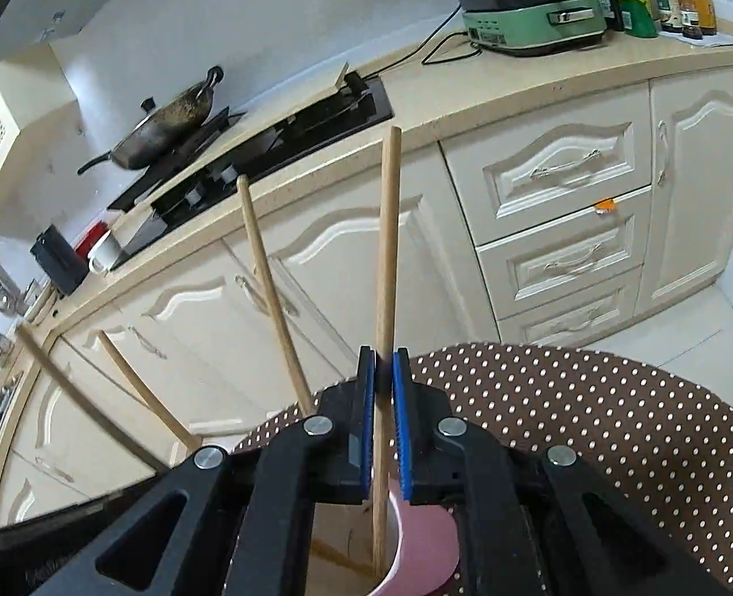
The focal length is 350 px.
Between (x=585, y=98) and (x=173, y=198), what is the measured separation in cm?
85.6

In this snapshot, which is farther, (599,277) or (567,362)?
(599,277)

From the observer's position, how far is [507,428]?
0.229m

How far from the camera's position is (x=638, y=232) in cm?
57.9

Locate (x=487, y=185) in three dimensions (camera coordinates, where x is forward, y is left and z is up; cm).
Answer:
(52.0, -19.3, 17.9)

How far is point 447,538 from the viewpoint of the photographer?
0.542 ft

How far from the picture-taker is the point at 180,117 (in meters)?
0.629

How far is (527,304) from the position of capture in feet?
2.367

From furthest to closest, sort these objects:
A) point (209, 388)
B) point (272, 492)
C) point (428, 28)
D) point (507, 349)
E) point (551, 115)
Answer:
point (209, 388), point (428, 28), point (551, 115), point (507, 349), point (272, 492)

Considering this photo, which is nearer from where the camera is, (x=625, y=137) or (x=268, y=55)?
(x=625, y=137)

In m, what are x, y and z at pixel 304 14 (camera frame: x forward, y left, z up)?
(0.730, 0.182, 0.776)

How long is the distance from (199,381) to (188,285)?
40.5cm

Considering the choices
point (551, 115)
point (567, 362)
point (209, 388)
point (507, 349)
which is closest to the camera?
point (567, 362)

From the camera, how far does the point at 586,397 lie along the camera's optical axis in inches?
8.33

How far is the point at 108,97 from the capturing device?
0.824 meters

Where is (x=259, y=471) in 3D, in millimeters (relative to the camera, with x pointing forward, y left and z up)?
(65, 22, -36)

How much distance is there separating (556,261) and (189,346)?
34.30 inches

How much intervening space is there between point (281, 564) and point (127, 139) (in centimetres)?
85.4

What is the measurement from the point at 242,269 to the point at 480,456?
0.630 meters

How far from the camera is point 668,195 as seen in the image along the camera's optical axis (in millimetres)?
510

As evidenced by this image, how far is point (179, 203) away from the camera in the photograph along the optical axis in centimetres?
73.2

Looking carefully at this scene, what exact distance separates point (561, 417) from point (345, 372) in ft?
2.314

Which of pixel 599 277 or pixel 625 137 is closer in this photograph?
pixel 625 137
